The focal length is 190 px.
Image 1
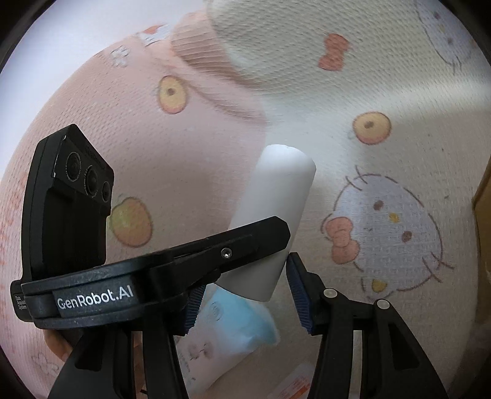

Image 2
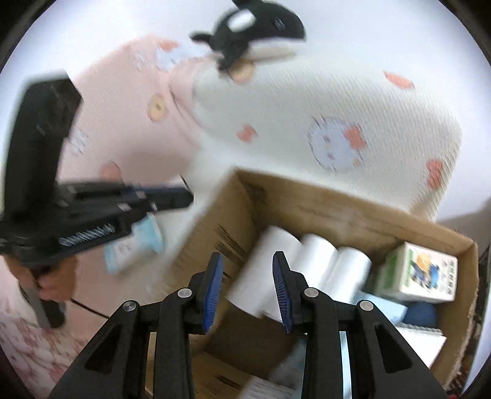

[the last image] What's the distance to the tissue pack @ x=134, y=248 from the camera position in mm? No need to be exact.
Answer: The range from the camera to the tissue pack @ x=134, y=248 is 359 millimeters.
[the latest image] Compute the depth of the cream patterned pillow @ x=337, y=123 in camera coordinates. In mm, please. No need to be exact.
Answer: Measured from the camera, the cream patterned pillow @ x=337, y=123 is 260 millimeters away.
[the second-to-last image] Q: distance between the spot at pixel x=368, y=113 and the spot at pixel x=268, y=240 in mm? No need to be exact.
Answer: In the real scene, the spot at pixel x=368, y=113 and the spot at pixel x=268, y=240 are separated by 241 millimeters, point to point.
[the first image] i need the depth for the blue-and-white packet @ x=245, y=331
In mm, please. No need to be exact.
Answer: The blue-and-white packet @ x=245, y=331 is at a depth of 160 millimeters.
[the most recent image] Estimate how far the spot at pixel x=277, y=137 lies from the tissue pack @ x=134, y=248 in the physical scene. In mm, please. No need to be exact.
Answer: The real-world distance between the tissue pack @ x=134, y=248 and the spot at pixel x=277, y=137 is approximately 392 millimeters.
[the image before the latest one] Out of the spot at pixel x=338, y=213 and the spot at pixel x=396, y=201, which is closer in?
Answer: The spot at pixel x=338, y=213 and the spot at pixel x=396, y=201 differ in depth, and the closer of them is the spot at pixel x=396, y=201.
